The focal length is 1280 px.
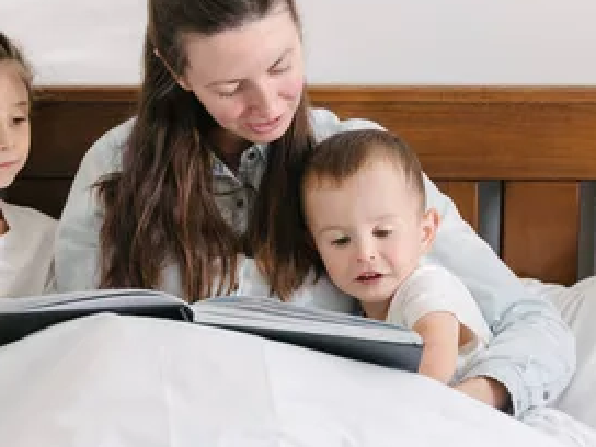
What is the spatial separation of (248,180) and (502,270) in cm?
35

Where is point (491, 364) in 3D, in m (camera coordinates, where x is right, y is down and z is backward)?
(0.23, 0.17, -1.53)

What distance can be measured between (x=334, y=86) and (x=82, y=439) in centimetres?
90

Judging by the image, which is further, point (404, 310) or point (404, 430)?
point (404, 310)

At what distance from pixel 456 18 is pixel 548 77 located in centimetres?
17

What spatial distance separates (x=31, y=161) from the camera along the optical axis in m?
1.87

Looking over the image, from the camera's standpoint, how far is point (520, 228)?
1889 millimetres

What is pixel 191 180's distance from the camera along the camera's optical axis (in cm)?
163

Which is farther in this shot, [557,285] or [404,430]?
[557,285]

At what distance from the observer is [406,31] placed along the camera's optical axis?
6.39ft

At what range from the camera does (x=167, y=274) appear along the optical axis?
5.38 feet

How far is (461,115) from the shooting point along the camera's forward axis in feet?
6.09

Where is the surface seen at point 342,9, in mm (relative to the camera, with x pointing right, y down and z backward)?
(68, -323, -1938)

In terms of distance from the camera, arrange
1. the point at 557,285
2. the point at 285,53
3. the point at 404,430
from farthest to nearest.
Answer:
the point at 557,285, the point at 285,53, the point at 404,430

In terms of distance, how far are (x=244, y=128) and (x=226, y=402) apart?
462mm

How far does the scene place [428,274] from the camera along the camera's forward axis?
158 centimetres

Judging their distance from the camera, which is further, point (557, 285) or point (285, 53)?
point (557, 285)

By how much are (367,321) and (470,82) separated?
0.76 meters

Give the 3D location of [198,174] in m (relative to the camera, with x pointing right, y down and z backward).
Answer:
(-0.13, -0.06, -1.63)

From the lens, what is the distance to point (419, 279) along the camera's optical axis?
1569 millimetres

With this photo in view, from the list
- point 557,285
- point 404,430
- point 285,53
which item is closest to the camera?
point 404,430

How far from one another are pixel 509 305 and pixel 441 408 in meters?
0.44

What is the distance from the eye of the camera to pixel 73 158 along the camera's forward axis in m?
1.87
